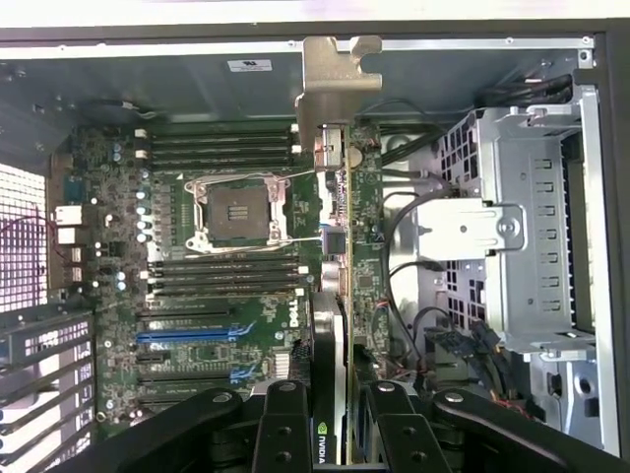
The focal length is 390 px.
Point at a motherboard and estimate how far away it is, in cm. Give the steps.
Pixel: (200, 256)
Edge pixels: (65, 284), (379, 265)
Apparent size = √((379 − 65)² + (284 − 265)²) = 315 px
Physical size ≈ 29.8 cm
Depth = focal length × physical size / apparent size = 390 × 29.8 / 315 = 36.9 cm
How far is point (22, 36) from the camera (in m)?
0.229
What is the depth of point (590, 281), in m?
0.304
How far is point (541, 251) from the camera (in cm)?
30.7
